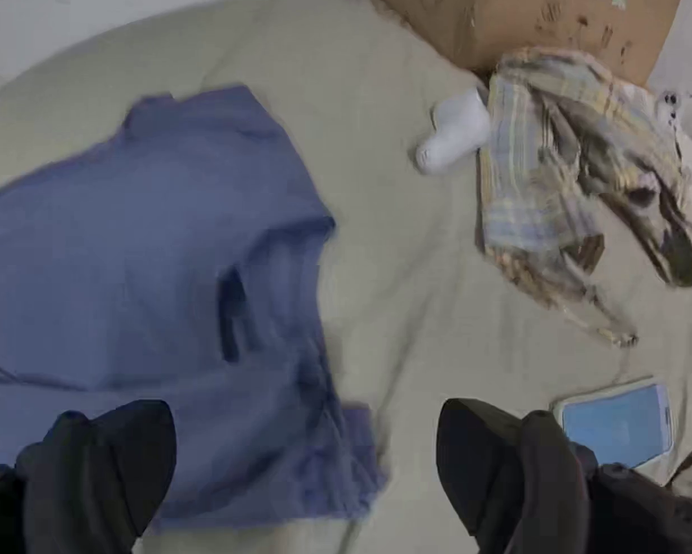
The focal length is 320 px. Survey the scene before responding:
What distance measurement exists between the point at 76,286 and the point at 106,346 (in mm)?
71

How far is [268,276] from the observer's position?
0.749 ft

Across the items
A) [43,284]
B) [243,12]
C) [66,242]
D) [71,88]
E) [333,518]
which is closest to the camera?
[333,518]

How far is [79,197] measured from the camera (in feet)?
0.820

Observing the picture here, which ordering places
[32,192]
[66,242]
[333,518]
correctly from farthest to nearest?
[32,192] → [66,242] → [333,518]

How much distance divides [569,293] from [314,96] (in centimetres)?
35.0

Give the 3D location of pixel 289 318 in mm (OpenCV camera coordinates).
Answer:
(-39, 29, 217)

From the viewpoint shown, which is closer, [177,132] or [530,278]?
[530,278]

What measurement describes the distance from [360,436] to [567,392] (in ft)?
0.547

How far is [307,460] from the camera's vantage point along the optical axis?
6.82 inches

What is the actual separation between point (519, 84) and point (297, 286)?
388 millimetres

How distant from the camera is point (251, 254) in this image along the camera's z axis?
0.233 m

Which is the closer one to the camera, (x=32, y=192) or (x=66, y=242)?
(x=66, y=242)

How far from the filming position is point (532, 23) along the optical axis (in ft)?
1.163

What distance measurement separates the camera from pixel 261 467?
16.9 cm

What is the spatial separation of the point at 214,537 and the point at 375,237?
0.247 meters

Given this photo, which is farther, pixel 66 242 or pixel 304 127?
pixel 304 127

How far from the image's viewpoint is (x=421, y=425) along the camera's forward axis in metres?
0.192

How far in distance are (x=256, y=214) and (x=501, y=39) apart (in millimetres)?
483

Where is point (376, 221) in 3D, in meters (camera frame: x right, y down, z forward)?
(0.026, -0.046, 0.265)

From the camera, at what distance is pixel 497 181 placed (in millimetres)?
290

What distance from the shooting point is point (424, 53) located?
1.458ft

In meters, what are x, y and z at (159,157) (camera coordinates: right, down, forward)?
(-0.184, -0.120, 0.267)
